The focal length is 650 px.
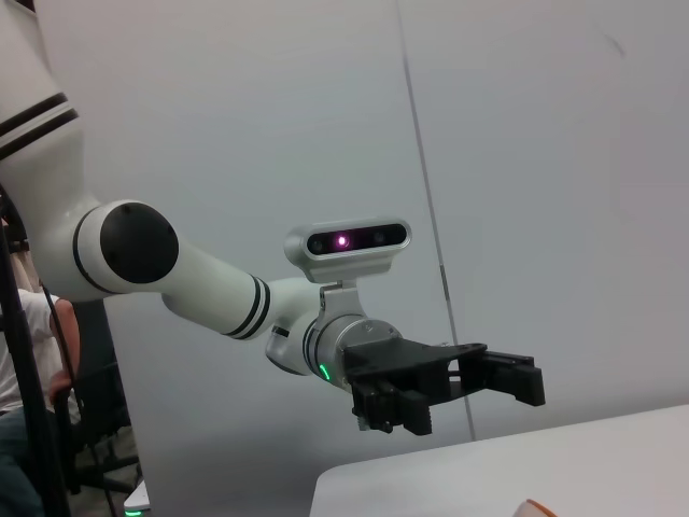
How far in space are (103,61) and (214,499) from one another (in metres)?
0.56

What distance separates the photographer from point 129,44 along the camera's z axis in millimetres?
795

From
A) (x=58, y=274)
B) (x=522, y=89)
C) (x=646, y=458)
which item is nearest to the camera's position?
(x=58, y=274)

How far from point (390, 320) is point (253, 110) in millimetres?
307

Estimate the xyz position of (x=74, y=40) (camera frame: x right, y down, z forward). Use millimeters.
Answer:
(-336, -266, 798)

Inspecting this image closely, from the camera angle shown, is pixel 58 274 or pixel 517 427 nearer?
pixel 58 274

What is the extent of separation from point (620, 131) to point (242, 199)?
456 mm

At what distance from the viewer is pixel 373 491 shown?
714 mm

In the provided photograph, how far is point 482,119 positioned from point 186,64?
36.2 cm

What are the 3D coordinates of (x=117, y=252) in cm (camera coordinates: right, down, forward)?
(-15.6, -0.5, 43.8)

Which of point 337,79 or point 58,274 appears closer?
point 58,274

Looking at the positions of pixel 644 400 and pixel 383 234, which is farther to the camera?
pixel 644 400

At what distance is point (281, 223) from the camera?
0.81 metres

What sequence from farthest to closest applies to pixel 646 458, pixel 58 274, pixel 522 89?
1. pixel 522 89
2. pixel 646 458
3. pixel 58 274

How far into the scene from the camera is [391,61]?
77.7 cm

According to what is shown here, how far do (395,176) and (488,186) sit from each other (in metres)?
0.11

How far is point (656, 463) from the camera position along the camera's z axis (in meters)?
0.66

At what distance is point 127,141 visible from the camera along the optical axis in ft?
2.65

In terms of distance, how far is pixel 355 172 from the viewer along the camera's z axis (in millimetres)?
793

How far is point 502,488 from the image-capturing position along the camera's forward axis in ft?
2.19

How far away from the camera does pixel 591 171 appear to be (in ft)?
2.54

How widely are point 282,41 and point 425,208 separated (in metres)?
0.26

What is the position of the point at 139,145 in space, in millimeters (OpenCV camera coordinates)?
(-261, -141, 808)
